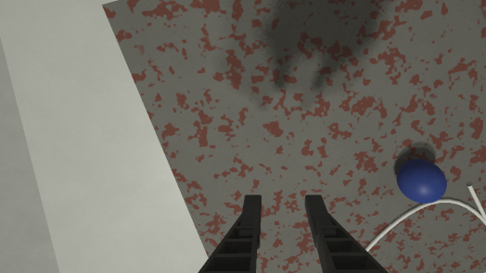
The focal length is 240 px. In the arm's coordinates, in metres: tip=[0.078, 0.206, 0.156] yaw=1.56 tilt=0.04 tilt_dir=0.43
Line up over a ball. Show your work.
Ball: at (421, 180)
Where the gripper would land: (274, 135)
Gap right in the image ≈ 0.135 m
Gap up in the image ≈ -0.031 m
Image right, in the arm's axes = (cos(yaw), sin(yaw)) = (cos(1.56), sin(1.56)) = (0.011, 1.000)
Image up, in the arm's axes = (-sin(yaw), cos(yaw)) = (-1.000, 0.011)
Move = gap right × image right + gap up × image up = 0.135 × (0.011, 1.000) + (-0.031) × (-1.000, 0.011) = (0.032, 0.135) m
Target = tip + move = (0.078, 0.206) + (0.032, 0.135) = (0.110, 0.341) m
Distance to move = √(0.032² + 0.135²) = 0.139 m
Lined up already (within 0.02 m)? 0.139 ≥ 0.02, so no
